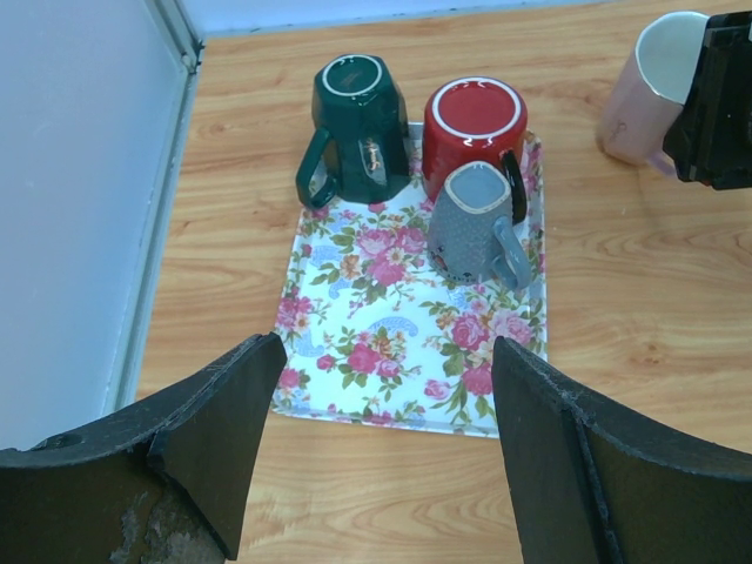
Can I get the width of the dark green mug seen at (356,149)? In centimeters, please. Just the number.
8.0
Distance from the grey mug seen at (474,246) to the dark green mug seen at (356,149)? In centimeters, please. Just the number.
12.9
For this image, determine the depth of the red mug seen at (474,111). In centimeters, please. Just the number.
40.3
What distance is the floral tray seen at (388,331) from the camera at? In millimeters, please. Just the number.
415
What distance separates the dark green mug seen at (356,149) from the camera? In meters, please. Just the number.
0.420
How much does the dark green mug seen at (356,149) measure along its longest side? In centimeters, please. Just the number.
12.4
